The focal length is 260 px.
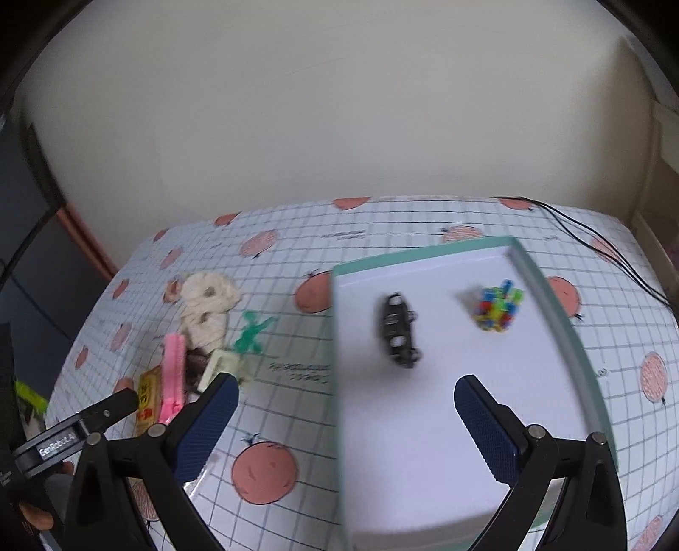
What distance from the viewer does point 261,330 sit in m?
0.299

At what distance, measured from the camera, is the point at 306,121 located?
393mm

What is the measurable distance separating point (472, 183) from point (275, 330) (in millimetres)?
412

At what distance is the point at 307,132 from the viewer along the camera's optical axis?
0.410 meters

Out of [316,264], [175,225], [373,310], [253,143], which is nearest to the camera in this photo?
[373,310]

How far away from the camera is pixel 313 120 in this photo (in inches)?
15.38

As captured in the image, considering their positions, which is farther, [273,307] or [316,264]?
[316,264]

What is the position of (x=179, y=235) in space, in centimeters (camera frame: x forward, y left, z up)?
(56.0, 41.9, 16.2)

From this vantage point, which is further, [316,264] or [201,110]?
[201,110]

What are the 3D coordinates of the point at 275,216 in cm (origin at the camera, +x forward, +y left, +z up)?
(47.0, 13.0, 15.8)

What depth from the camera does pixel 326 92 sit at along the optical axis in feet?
1.135

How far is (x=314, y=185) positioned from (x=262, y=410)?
1.389 ft

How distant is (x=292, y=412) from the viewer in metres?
0.228

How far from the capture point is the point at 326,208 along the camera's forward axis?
0.441 metres

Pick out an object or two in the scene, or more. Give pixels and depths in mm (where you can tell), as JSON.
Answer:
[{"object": "teal-rimmed white tray", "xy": [588, 373]}, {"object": "black toy car", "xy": [398, 331], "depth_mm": 221}]

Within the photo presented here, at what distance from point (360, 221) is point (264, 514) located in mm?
399

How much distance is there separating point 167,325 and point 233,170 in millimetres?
367

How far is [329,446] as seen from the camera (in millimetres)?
200
